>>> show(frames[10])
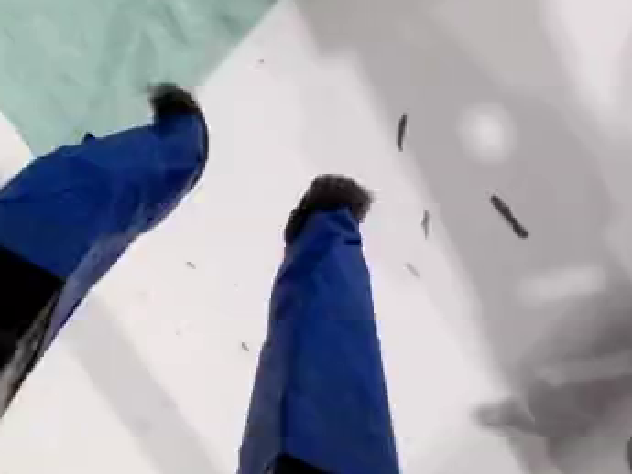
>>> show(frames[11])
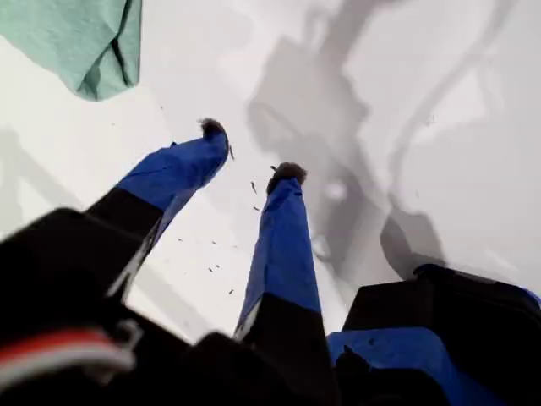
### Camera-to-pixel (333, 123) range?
25.5 cm

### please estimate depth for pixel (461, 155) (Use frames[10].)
25.3 cm

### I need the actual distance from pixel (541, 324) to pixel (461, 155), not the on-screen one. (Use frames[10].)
5.7 cm

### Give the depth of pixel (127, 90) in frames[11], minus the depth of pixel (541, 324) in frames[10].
4.5 cm

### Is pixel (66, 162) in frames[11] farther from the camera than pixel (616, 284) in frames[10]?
yes

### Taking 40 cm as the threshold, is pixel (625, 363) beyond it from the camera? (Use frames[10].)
no

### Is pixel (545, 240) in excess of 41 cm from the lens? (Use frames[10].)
no

